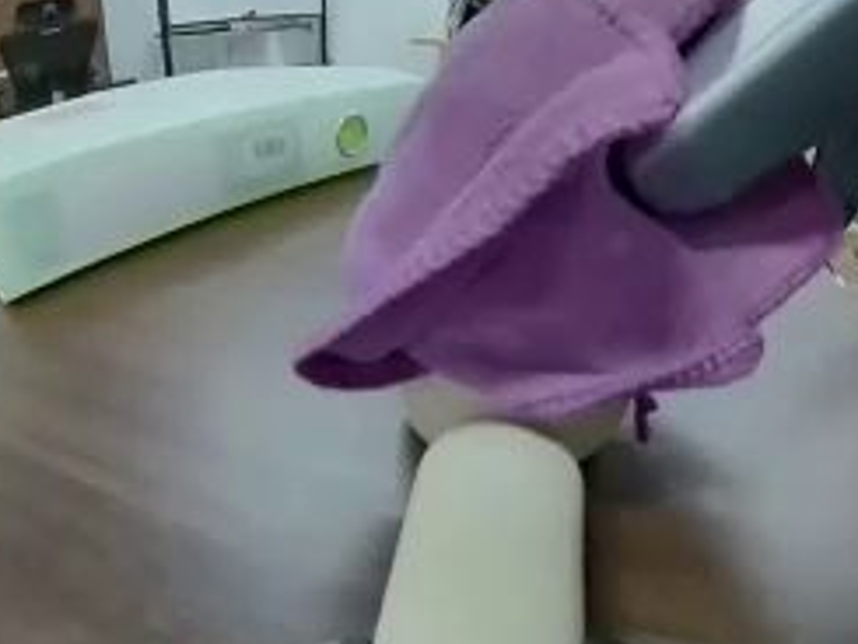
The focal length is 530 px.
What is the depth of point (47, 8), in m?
1.787
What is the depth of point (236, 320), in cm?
21.0
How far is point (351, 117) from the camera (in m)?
0.334
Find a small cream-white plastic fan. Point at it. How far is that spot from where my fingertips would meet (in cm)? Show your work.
Where the fingertips would meet: pixel (506, 631), depth: about 11.0 cm
Small cream-white plastic fan: pixel (488, 593), depth: about 9.7 cm
Forward = object depth - fingertip depth = 9.7 - 11.0 = -1.3 cm
Right of the fingertips: about -0.4 cm
Down from the fingertips: about -1.4 cm
Straight-line distance = sqrt(forward^2 + right^2 + down^2) = sqrt((-1.3)^2 + (-0.4)^2 + (-1.4)^2) = 2.0 cm
